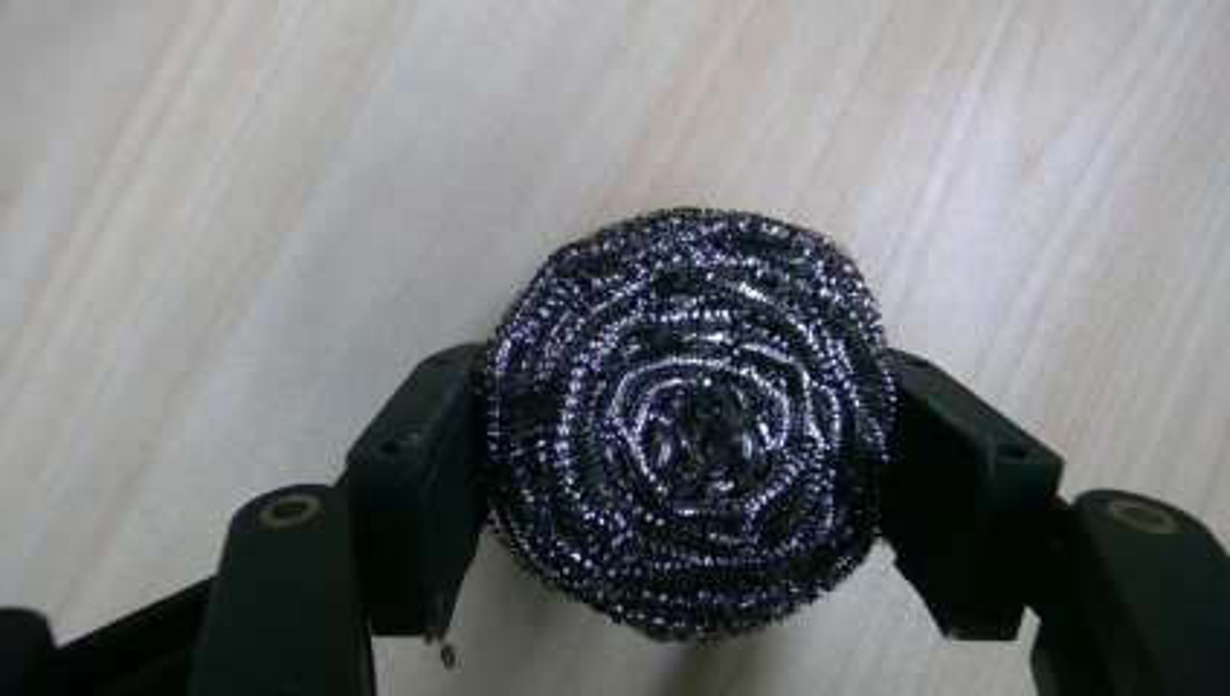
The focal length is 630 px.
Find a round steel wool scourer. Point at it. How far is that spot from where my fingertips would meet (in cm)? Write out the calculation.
Where the fingertips would meet: at (668, 390), depth ≈ 11.4 cm
Round steel wool scourer: at (686, 384), depth ≈ 8.0 cm
Forward = object depth - fingertip depth = 8.0 - 11.4 = -3.4 cm
Right of the fingertips ≈ -0.1 cm
Down from the fingertips ≈ -0.3 cm
Total distance = √(forward² + right² + down²) = √((-3.4)² + (-0.1)² + (-0.3)²) = 3.4 cm
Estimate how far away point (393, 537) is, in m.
0.068
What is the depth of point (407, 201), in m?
0.118
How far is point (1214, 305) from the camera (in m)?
0.121
